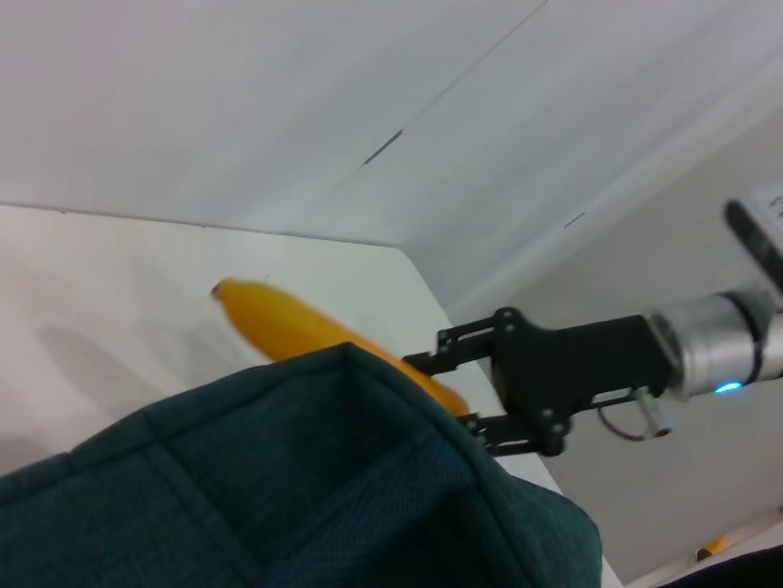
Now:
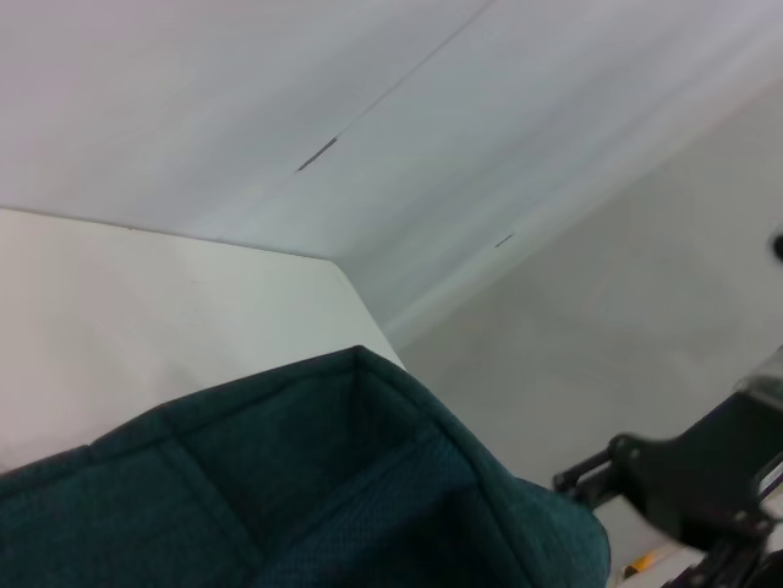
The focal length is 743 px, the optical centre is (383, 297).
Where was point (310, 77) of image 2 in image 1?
[373, 74]
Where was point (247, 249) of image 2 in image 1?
[313, 240]
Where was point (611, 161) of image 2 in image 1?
[686, 137]
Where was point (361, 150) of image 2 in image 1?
[425, 140]
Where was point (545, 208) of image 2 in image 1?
[616, 188]
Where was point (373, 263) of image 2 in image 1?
[438, 249]
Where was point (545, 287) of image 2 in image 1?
[615, 267]
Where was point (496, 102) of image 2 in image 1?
[564, 86]
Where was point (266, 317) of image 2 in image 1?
[331, 309]
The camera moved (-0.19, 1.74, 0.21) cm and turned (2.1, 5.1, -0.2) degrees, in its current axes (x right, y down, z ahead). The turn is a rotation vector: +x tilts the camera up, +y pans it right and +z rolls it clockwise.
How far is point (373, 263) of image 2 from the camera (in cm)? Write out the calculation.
In image 1: (438, 249)
Lens distortion: small
With the camera's turn undone = (438, 249) rotated by (-2.1, -5.1, 0.2) degrees = (372, 276)
Shift in y = 276 - 263 = 13 px
Pixels from centre = 276 - 297 = -21 px
Depth = (focal length * move down - pixels from centre * move ahead) / shift = (743 * 1.74 - (-21) * 0.21) / 13 = (1292.82 - (-4.41)) / 13 = 1297.23 / 13 = 99.8 cm
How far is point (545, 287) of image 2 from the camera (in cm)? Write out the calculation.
In image 1: (615, 267)
Lens distortion: small
With the camera's turn undone = (615, 267) rotated by (-2.1, -5.1, 0.2) degrees = (544, 295)
Shift in y = 295 - 287 = 8 px, too small to triangulate
Depth: about 144.4 cm
